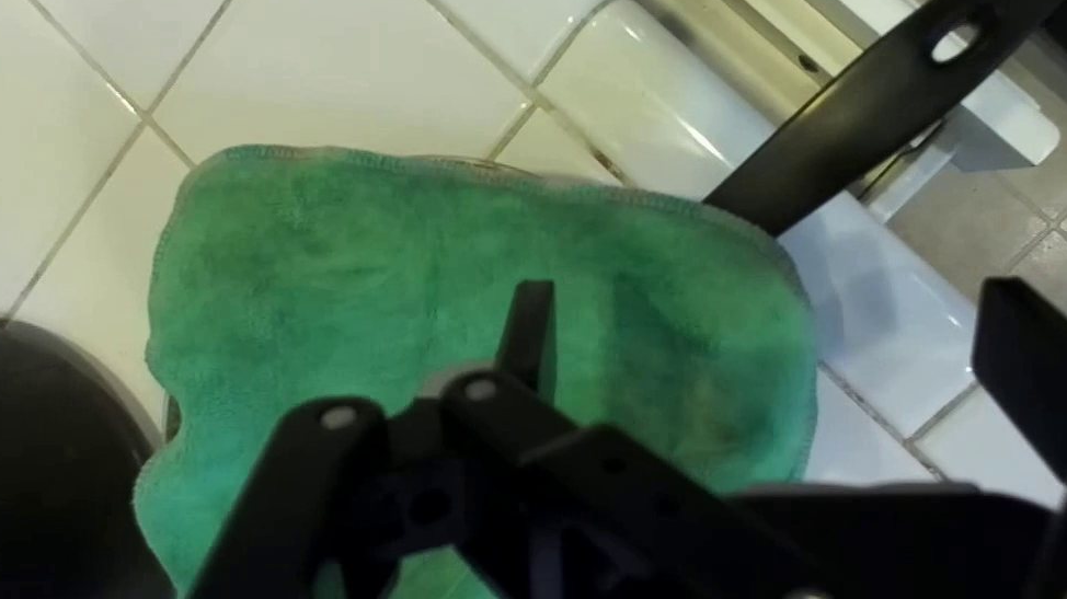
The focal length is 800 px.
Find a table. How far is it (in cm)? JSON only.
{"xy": [352, 39], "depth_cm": 27.8}
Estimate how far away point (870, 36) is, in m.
0.286
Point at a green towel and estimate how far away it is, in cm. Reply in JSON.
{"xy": [397, 304], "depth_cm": 21.1}
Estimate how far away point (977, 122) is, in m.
0.279
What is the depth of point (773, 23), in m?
0.339
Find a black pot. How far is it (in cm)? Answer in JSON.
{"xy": [13, 468], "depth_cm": 25.3}
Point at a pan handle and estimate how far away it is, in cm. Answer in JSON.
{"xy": [879, 107], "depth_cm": 18.8}
